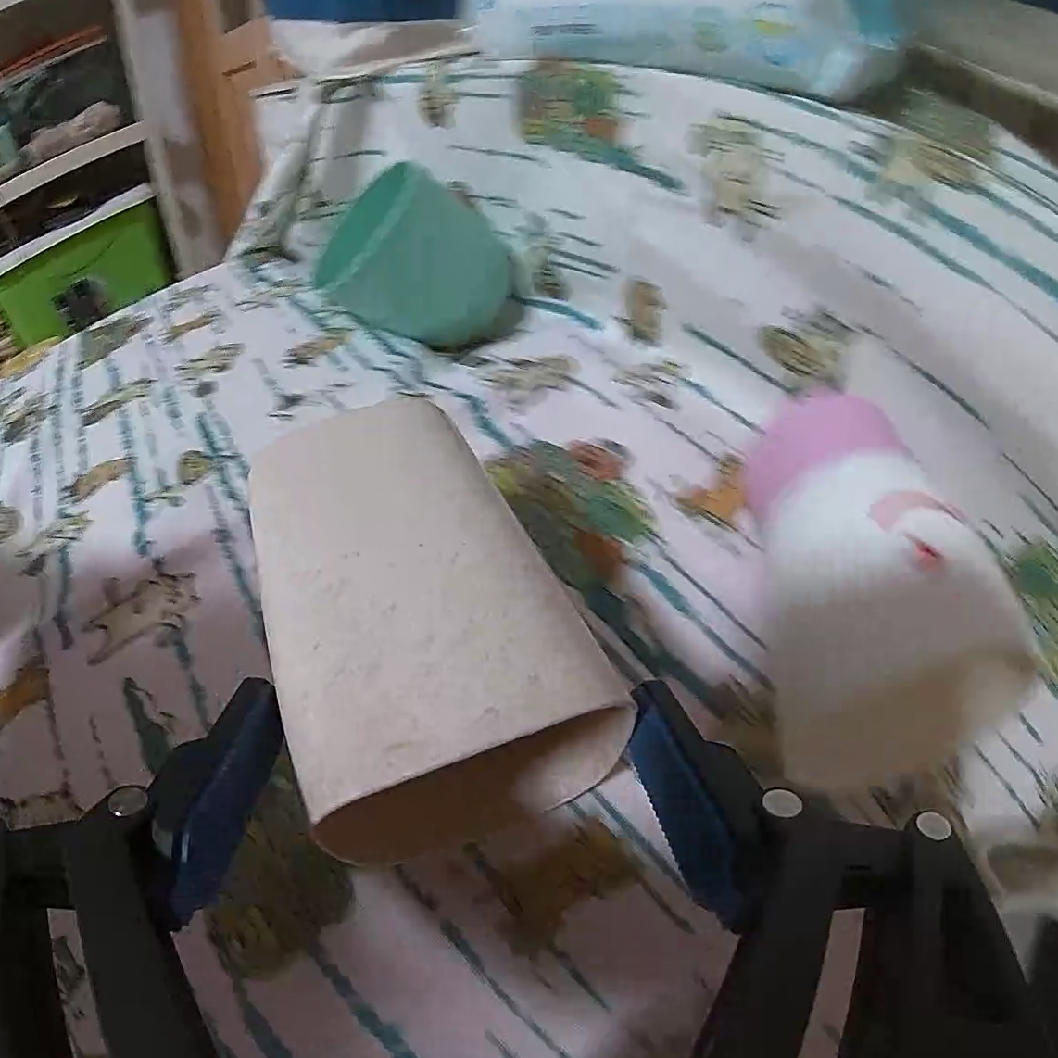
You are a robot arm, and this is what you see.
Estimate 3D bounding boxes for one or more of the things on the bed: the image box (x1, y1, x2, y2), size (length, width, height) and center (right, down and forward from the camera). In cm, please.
white cardboard tube: [250, 399, 634, 864], [10.6, 6.6, 6.5], [-2.9, 2.5, 14.2] cm

